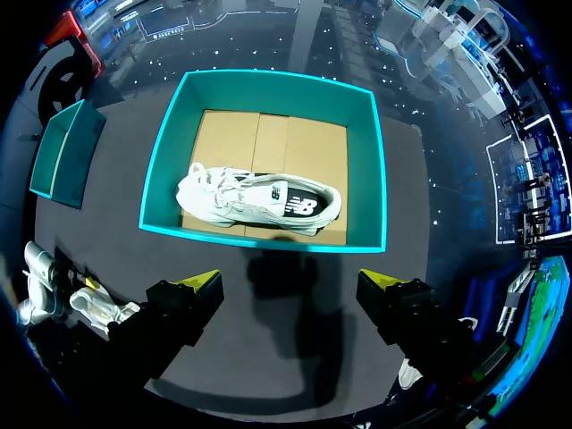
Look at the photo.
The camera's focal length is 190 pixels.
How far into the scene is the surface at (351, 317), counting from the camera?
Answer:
14.5 inches.
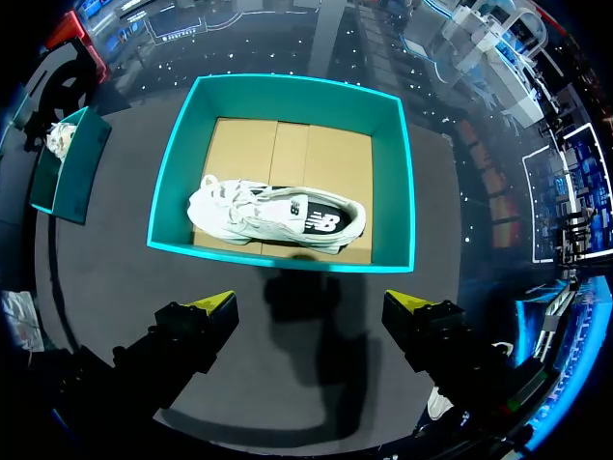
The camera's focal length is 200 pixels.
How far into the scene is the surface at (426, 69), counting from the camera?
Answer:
19.5 inches.
